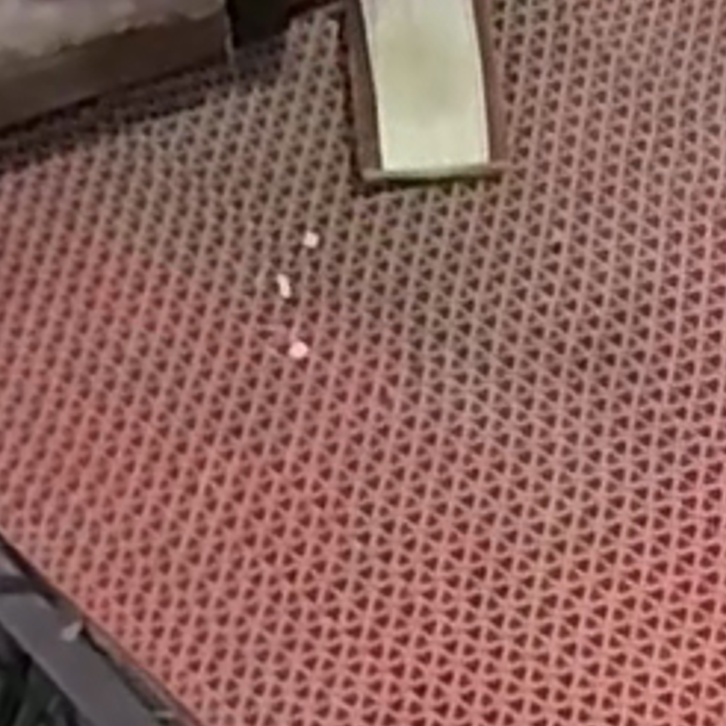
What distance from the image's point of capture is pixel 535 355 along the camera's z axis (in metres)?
0.418

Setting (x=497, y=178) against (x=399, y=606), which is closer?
(x=399, y=606)

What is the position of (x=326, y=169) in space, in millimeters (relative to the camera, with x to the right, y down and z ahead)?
(-10, -50, 448)

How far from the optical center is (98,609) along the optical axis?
397 mm

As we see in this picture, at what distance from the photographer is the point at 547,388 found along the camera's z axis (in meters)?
0.414

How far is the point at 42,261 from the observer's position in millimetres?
439

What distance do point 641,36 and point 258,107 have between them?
106 millimetres

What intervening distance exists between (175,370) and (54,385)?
2.9cm

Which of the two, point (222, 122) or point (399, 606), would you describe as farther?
point (222, 122)

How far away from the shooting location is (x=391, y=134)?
44.2 cm

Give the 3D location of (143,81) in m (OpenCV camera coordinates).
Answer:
(-0.058, -0.075, 0.454)

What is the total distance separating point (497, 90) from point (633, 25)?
0.045 metres

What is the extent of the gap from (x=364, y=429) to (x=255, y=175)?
80mm

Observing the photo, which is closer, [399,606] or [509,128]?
[399,606]

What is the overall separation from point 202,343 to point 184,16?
8.2 cm

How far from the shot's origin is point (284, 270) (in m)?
0.435

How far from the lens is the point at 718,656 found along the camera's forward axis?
0.381 m

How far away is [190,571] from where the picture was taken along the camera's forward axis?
39.9 cm

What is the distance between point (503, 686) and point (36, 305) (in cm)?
15.0

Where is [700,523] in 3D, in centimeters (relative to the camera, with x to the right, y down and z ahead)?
(7.8, 3.7, 39.5)

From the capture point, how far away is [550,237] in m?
0.434
